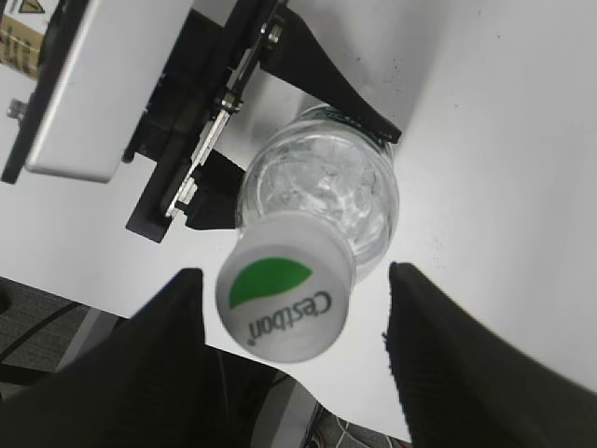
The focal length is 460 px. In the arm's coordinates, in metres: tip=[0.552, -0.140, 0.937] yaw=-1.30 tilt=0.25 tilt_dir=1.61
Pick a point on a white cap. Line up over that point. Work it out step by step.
White cap: at (284, 285)
Going straight down, the gripper lands at: (296, 302)
Error right in the picture ≈ 0.002 m
Error up in the picture ≈ 0.017 m
Picture right, in the arm's axes = (cos(yaw), sin(yaw)) = (cos(-1.30), sin(-1.30)) = (0.267, -0.964)
Picture up, in the arm's axes = (-sin(yaw), cos(yaw)) = (0.964, 0.267)
Move = error right × picture right + error up × picture up = 0.002 × (0.267, -0.964) + 0.017 × (0.964, 0.267) = (0.017, 0.003) m
Goal = tip + move = (0.552, -0.140) + (0.017, 0.003) = (0.569, -0.137) m
Distance to move = √(0.017² + 0.003²) = 0.017 m
Lined up already (within 0.02 m)? 0.017 < 0.02, so yes
